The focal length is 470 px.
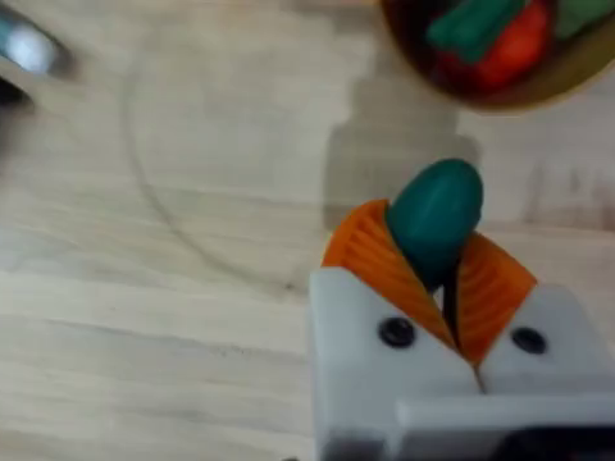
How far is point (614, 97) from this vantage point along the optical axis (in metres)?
0.34

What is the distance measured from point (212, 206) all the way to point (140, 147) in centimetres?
7.6

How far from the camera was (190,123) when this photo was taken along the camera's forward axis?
375 mm

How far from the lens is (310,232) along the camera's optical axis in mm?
381

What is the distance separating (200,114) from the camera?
373 millimetres

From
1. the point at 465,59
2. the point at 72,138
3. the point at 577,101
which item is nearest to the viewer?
the point at 465,59

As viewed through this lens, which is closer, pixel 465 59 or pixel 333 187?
pixel 465 59

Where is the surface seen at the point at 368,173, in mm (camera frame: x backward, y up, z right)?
(-368, 45, 48)

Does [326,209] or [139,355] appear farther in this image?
[139,355]

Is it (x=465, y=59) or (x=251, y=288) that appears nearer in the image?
(x=465, y=59)

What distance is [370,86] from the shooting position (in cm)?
35.6

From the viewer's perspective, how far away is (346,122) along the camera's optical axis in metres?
0.36

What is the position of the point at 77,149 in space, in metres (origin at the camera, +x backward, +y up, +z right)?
(-0.388, 0.068, -0.193)

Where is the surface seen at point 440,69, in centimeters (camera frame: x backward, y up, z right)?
(-28.0, 9.5, 7.9)

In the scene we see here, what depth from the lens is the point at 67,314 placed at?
1.366 ft

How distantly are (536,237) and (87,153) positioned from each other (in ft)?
1.21

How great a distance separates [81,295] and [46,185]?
0.10 meters

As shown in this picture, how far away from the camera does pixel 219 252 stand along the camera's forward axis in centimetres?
39.2

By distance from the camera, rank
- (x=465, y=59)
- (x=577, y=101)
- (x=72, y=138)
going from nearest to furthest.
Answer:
(x=465, y=59), (x=577, y=101), (x=72, y=138)

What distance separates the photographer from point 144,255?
0.40m

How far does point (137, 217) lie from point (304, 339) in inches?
6.94

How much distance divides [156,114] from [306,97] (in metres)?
0.12

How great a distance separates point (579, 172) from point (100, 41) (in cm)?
38.3
